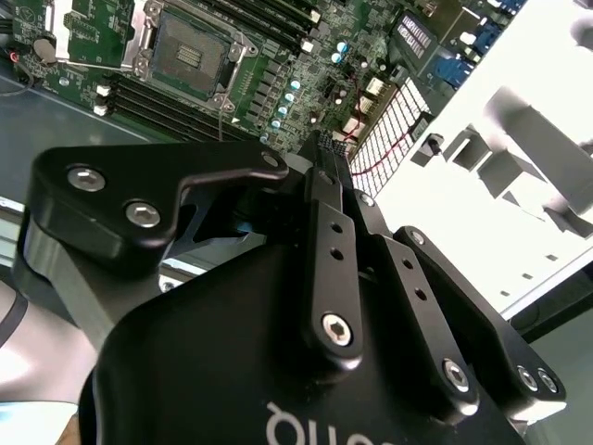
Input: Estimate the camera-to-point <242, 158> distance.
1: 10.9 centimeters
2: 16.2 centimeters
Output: 1
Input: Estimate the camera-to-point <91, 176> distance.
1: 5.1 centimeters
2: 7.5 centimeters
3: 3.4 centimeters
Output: 2
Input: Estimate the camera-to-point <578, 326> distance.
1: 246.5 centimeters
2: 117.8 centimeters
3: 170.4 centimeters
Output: 3
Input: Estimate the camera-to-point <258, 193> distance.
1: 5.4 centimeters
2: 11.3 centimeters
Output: 2
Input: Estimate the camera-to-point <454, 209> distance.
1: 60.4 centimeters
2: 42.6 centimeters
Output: 2
